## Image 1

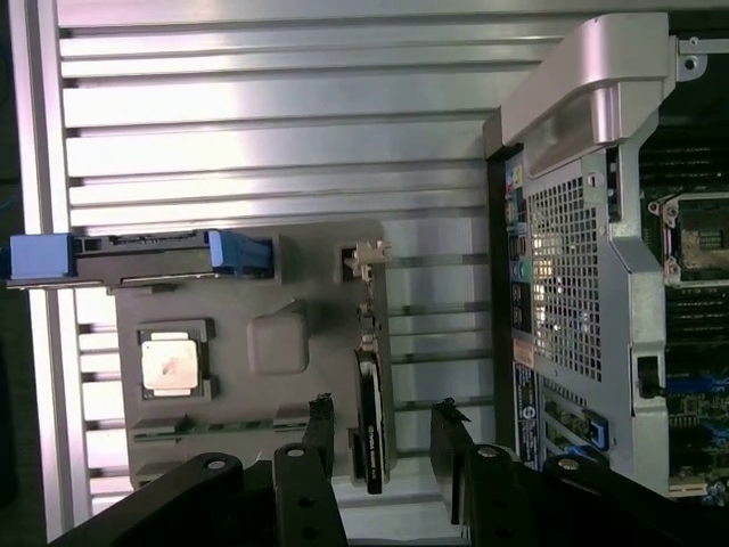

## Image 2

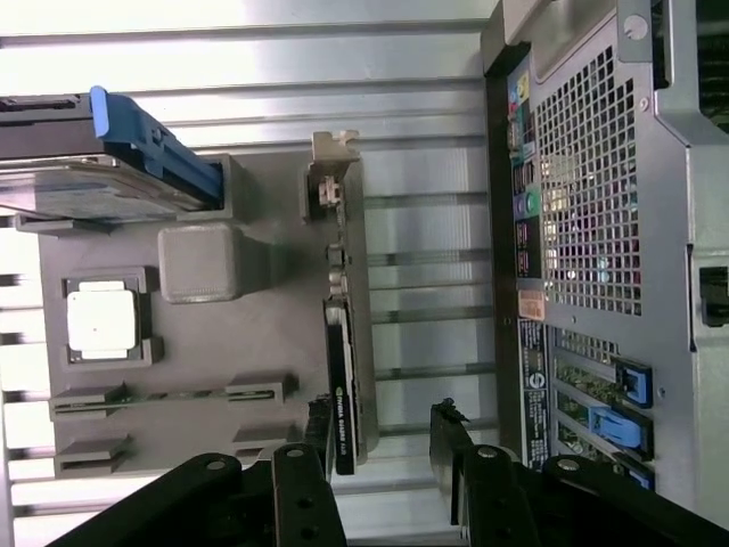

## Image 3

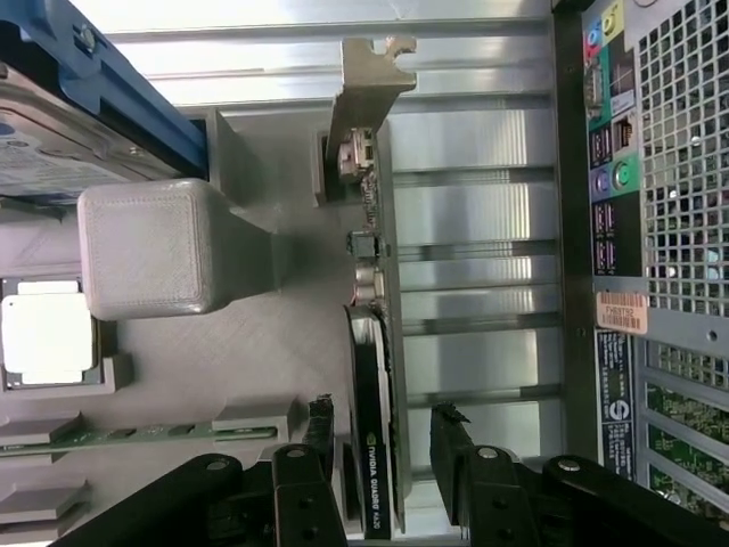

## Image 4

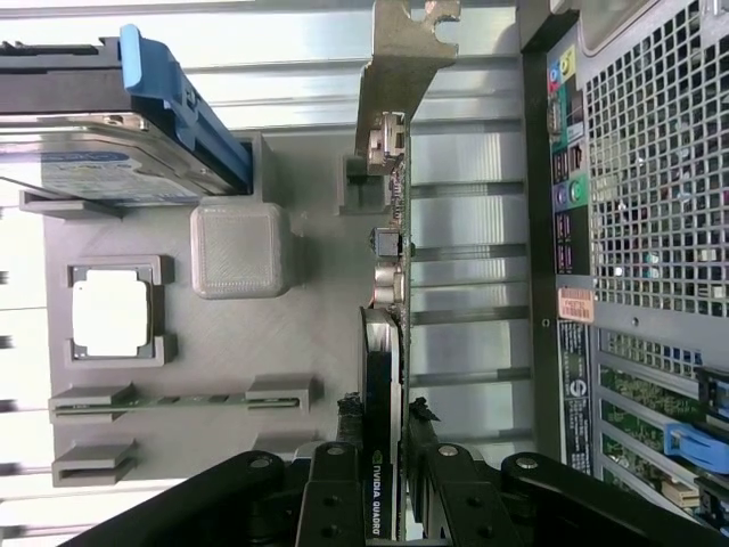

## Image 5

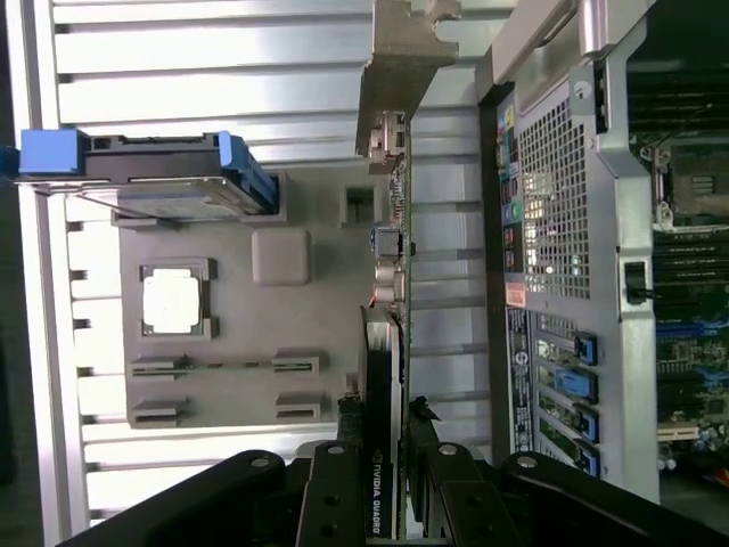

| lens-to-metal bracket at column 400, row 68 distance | 12 cm |
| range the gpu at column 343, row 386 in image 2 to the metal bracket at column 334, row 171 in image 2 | 11 cm |
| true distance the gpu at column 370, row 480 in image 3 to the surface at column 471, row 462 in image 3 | 7 cm |
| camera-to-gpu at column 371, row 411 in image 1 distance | 29 cm |
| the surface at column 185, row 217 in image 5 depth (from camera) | 33 cm |
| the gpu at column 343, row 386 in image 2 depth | 23 cm |
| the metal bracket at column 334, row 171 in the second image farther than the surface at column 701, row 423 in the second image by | 6 cm |
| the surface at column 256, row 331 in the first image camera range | 22 cm |
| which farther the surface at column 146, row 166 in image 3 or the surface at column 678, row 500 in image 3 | the surface at column 678, row 500 in image 3 |
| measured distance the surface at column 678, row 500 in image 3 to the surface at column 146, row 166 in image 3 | 29 cm |
